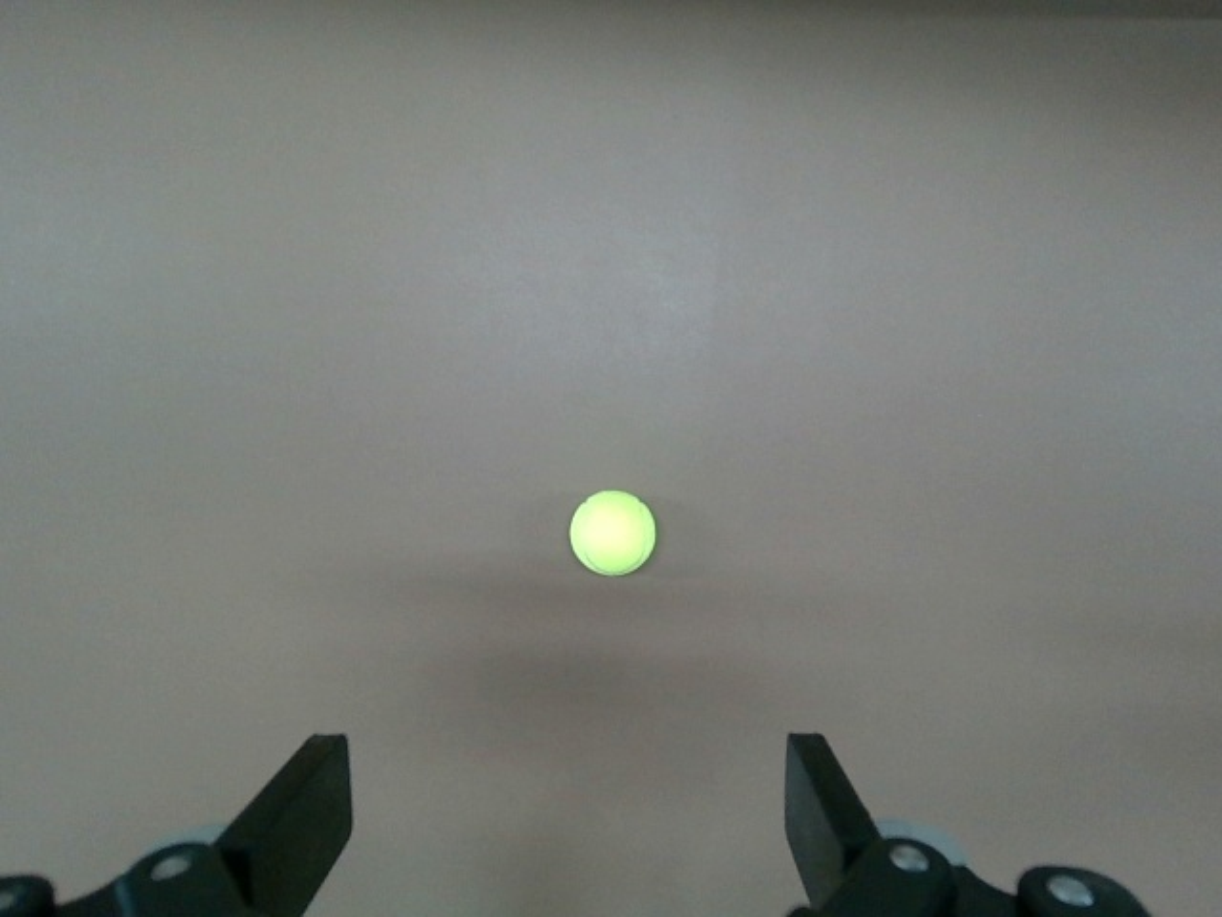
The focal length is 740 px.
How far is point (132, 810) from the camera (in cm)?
63.8
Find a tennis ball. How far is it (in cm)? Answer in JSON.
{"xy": [611, 535], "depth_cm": 55.8}
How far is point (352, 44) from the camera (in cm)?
58.0
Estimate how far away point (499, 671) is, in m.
0.621
